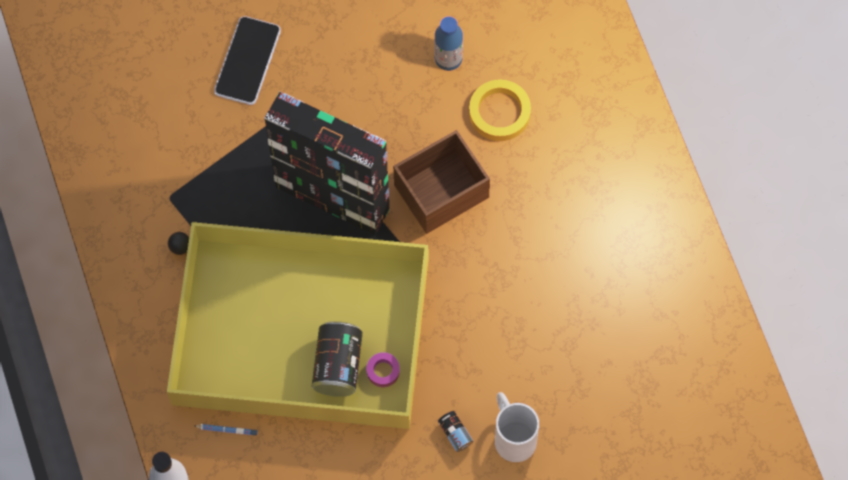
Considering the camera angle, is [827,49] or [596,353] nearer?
[596,353]

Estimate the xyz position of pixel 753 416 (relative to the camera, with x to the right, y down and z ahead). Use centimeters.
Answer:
(54.8, 29.4, 415.2)

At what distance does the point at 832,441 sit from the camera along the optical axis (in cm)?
485.2

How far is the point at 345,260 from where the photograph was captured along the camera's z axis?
4.251m

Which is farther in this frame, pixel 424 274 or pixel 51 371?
pixel 51 371

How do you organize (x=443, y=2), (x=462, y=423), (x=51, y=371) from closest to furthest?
(x=462, y=423) < (x=443, y=2) < (x=51, y=371)

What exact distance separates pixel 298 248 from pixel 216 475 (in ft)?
1.365

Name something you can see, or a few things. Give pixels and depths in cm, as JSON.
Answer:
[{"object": "mug", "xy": [515, 430], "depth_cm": 414.2}]

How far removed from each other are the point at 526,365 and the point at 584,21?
0.647 m

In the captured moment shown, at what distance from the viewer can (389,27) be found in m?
4.407

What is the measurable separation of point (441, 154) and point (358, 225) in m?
0.189

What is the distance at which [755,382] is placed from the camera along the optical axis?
13.691 feet

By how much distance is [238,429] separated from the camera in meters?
4.140

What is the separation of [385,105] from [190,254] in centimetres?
45.0

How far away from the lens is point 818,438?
4854 millimetres

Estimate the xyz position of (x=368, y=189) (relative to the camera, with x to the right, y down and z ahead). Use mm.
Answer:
(-91, -83, 4081)

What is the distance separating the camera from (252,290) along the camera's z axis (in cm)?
423.3

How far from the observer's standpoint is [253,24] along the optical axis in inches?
173.31
